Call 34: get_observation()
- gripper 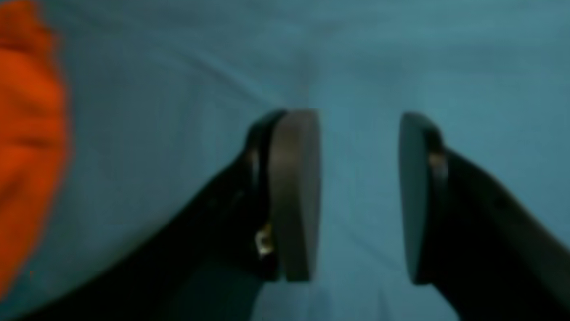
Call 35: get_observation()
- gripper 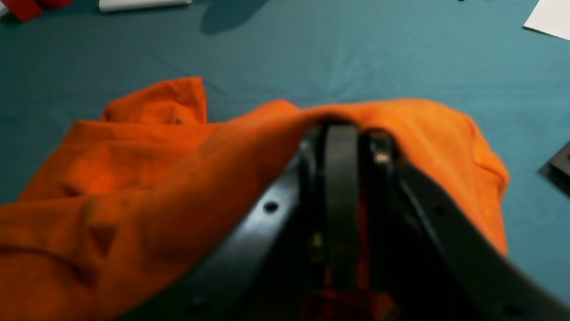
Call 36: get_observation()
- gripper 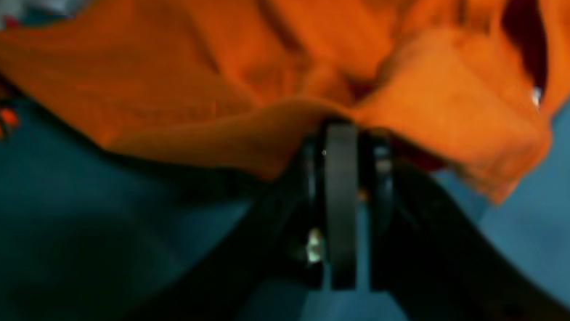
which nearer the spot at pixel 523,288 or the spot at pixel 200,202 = the spot at pixel 523,288
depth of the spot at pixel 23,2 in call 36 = 613 millimeters
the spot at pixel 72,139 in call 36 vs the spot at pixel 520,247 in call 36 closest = the spot at pixel 520,247 in call 36
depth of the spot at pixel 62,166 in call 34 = 246 millimeters
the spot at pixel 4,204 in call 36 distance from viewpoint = 464 millimeters
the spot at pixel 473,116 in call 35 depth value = 310 millimeters
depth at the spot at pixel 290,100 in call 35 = 374 millimeters
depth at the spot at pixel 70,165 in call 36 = 443 millimeters
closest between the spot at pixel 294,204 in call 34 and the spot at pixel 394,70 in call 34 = the spot at pixel 294,204 in call 34
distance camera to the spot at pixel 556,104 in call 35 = 294 millimeters
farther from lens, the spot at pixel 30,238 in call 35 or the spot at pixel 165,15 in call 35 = the spot at pixel 165,15 in call 35
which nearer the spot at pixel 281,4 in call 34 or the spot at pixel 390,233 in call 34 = the spot at pixel 390,233 in call 34
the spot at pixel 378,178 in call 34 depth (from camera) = 201 millimeters
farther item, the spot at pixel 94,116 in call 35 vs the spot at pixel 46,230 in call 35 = the spot at pixel 94,116 in call 35
